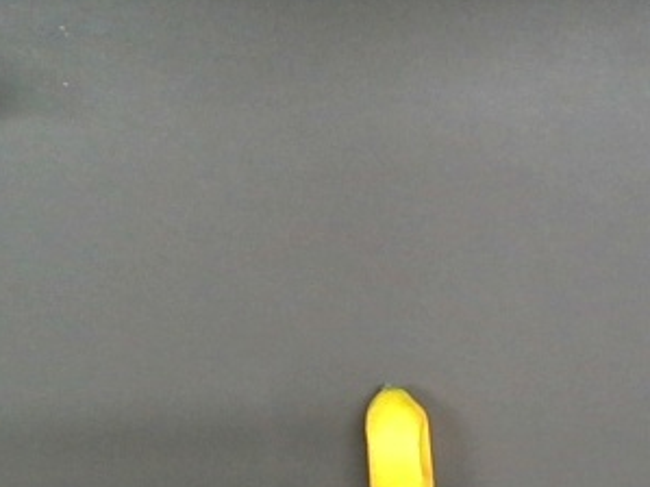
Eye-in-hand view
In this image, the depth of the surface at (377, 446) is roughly 0.54 m.
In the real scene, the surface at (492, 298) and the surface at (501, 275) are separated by 0.02 m, point to point.
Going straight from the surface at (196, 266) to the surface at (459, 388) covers 0.20 m.
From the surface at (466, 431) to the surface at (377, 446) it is 0.08 m.
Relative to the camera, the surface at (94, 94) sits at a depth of 0.60 m.
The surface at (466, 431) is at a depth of 0.58 m.
